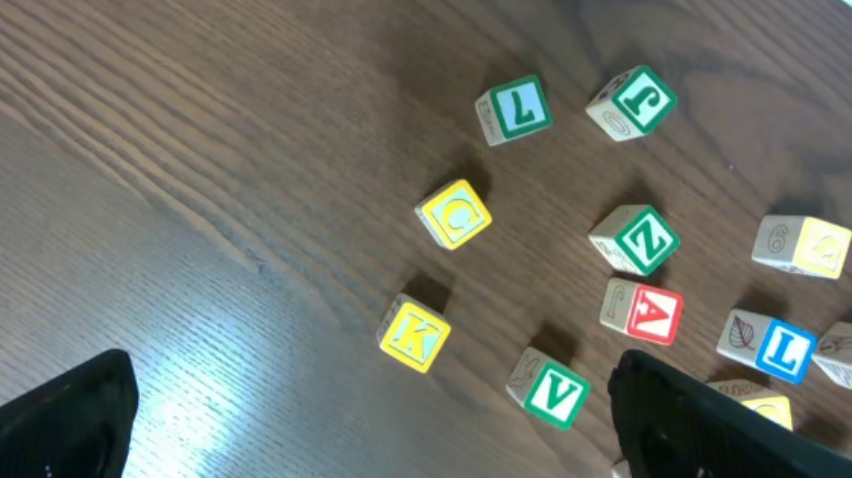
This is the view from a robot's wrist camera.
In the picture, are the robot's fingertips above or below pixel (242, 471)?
The robot's fingertips appear above pixel (242, 471) in the picture.
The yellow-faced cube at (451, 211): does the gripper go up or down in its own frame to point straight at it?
It's down.
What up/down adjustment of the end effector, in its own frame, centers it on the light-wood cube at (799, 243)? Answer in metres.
Move the gripper 0.071 metres down.
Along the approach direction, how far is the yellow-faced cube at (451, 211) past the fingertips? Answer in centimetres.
Roughly 17.1 centimetres.
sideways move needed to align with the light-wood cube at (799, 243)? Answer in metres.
Around 0.248 metres to the right.
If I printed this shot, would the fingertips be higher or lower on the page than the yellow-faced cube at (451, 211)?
In the shot, the fingertips appear lower than the yellow-faced cube at (451, 211).
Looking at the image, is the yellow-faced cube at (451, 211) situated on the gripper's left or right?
Confirmed: right.
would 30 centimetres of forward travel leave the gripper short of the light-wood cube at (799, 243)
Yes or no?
No
